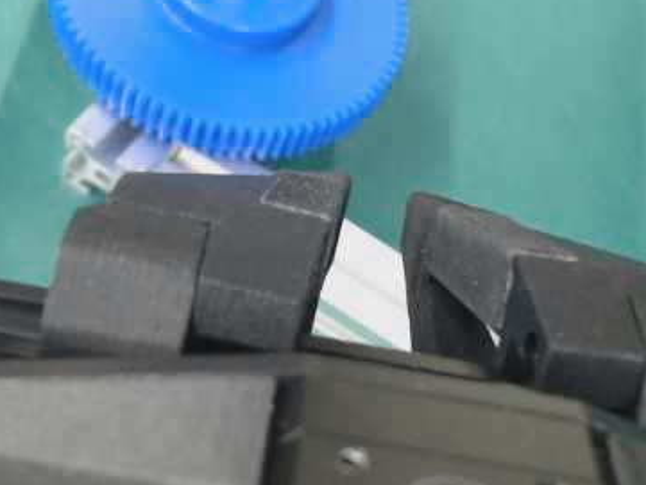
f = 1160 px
Depth check: which is nearer the camera, the gear near 228,8 or the surface at 412,154? Tell me briefly. Looks like the gear near 228,8.
Can you tell how far the surface at 226,269 is from the camera in centimeters? Tell me briefly. Close to 11.9 cm.
Between the surface at 493,446 and the surface at 466,25, which is nearer the lens? Answer in a sentence. The surface at 493,446 is closer to the camera.
